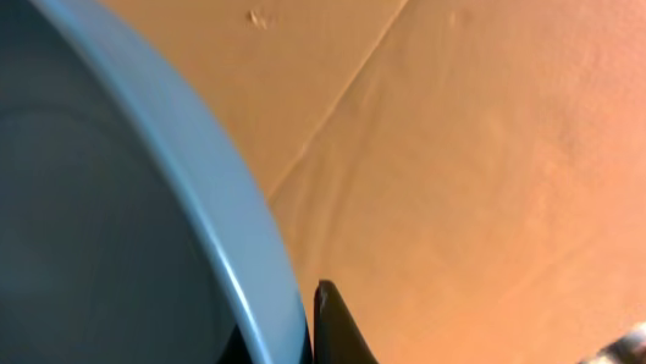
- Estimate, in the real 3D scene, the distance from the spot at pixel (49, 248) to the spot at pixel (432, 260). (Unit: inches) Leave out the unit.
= 15.7
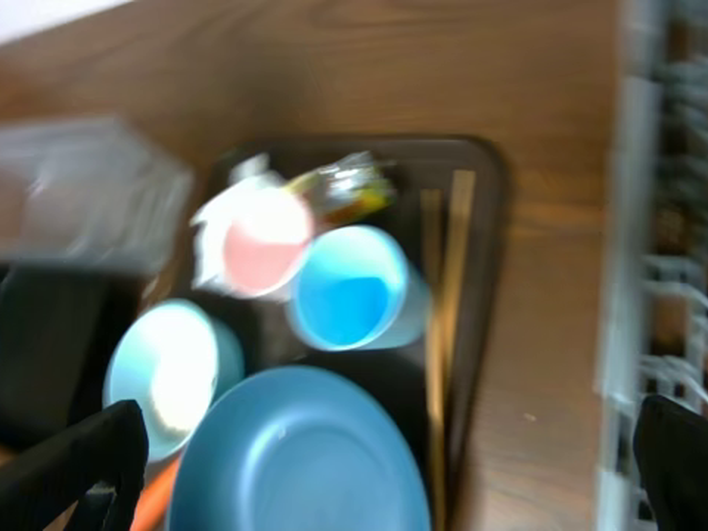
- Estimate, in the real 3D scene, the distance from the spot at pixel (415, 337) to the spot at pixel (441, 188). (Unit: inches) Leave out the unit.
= 4.7
